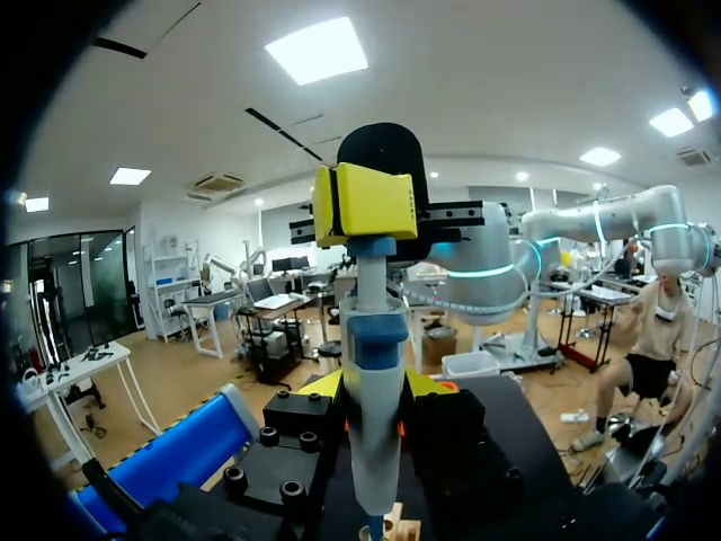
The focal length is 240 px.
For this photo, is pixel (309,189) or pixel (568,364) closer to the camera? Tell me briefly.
Pixel (568,364) is closer to the camera.
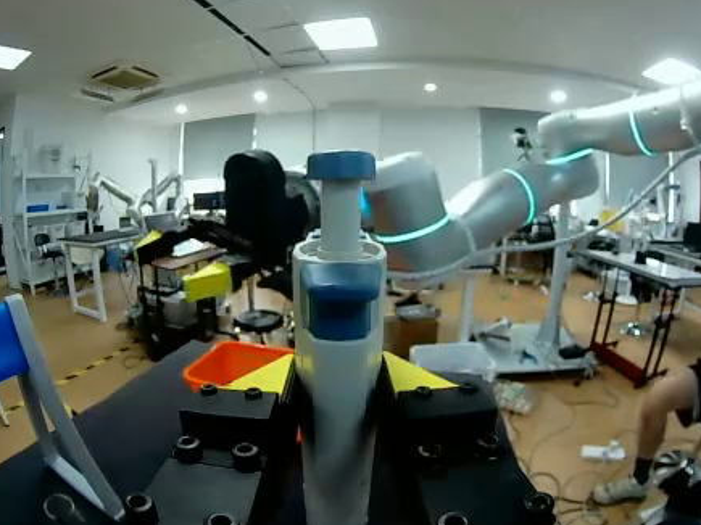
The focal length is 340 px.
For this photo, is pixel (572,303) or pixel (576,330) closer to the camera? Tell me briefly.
Pixel (576,330) is closer to the camera.
